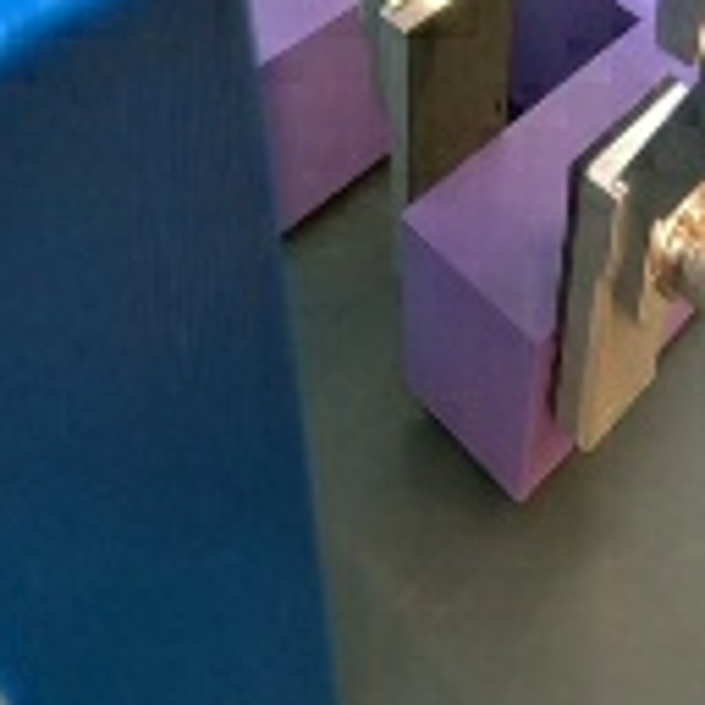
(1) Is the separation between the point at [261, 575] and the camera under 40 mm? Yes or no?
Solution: No.
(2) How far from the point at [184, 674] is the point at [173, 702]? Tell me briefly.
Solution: Just about 3 mm.
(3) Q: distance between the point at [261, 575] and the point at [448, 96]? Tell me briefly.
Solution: 92 mm or so.
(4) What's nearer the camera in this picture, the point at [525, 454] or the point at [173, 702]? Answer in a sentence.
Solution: That would be the point at [173, 702].
